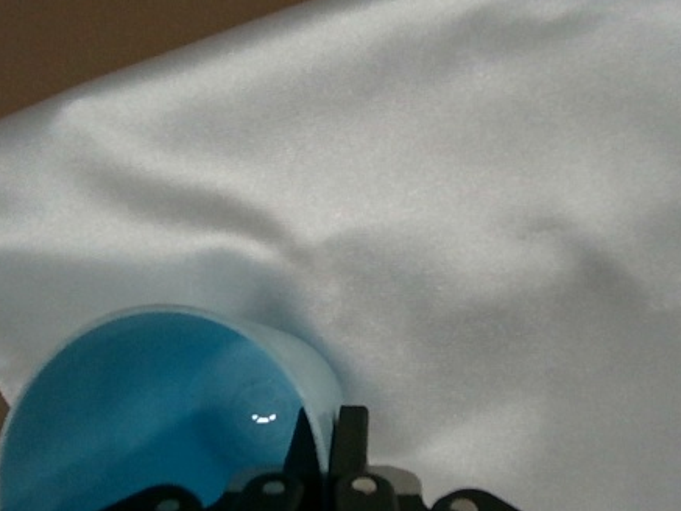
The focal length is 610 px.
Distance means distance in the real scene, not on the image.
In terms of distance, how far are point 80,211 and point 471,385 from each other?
0.145 meters

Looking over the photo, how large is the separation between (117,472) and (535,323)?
0.139 m

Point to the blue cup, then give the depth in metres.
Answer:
(147,435), 0.184 metres

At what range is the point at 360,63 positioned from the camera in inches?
7.82

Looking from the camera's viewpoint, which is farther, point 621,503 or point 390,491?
point 621,503

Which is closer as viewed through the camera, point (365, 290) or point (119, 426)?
point (119, 426)

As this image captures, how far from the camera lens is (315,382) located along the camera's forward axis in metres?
0.167

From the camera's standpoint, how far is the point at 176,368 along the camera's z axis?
0.193 meters

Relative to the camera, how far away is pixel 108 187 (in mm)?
202

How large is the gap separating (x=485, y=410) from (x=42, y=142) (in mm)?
174

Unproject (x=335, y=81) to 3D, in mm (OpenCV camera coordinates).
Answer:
(-1, -58, 199)

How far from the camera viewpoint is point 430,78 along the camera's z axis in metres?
0.199

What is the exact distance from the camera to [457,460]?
214 mm

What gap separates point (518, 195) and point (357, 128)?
0.059 meters

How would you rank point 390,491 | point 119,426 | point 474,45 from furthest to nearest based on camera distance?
point 474,45 > point 119,426 > point 390,491

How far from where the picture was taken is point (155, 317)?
0.521 ft

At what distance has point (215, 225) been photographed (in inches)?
8.05

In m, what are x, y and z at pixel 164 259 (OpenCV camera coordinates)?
(-0.059, 0.001, 0.206)
